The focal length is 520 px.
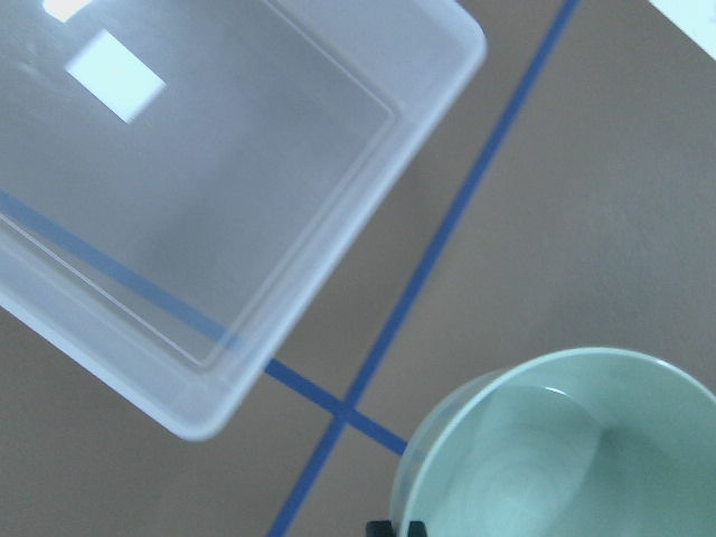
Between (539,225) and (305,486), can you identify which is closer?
(305,486)

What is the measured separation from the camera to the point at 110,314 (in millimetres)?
304

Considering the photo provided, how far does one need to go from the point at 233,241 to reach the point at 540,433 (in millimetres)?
209

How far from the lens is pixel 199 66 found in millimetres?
331

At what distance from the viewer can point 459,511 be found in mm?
210

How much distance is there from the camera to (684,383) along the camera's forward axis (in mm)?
186

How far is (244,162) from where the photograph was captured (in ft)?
1.094

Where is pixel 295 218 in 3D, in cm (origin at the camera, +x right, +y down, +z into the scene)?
(-4.1, -3.5, 33.9)

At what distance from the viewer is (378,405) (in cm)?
34.4

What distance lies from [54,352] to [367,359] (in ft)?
0.614

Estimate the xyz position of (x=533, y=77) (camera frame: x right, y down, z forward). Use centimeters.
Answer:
(13.1, -14.6, 39.0)

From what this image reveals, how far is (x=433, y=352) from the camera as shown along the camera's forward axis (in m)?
0.356

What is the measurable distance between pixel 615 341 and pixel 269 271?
0.264 meters

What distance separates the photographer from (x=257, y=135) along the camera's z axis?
13.25 inches

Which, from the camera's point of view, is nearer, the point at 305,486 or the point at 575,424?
the point at 575,424

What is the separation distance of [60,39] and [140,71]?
0.047 m

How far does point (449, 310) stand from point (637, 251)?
6.45 inches

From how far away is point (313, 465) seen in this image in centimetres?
33.1

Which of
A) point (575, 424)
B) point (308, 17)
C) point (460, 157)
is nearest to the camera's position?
point (575, 424)

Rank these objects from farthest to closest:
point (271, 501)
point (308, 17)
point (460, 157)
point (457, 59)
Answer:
point (460, 157) > point (308, 17) > point (271, 501) > point (457, 59)

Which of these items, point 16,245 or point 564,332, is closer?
point 16,245

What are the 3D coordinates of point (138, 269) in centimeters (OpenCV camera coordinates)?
(-13.3, -0.2, 31.4)

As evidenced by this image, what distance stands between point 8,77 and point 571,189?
1.240 ft
